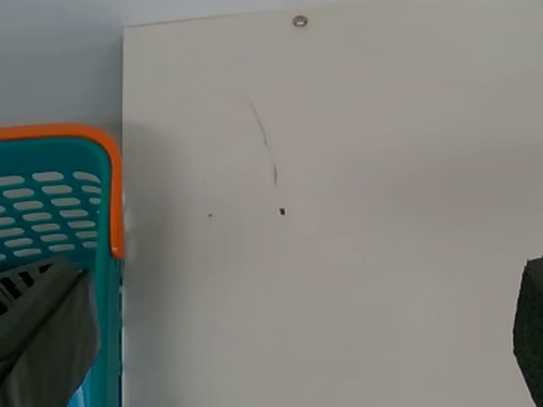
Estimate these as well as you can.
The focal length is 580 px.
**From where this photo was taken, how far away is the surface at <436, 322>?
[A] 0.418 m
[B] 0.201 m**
[A]

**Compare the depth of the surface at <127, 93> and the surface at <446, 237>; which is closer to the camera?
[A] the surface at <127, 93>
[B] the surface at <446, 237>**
[B]

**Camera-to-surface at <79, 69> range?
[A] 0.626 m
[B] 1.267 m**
[A]

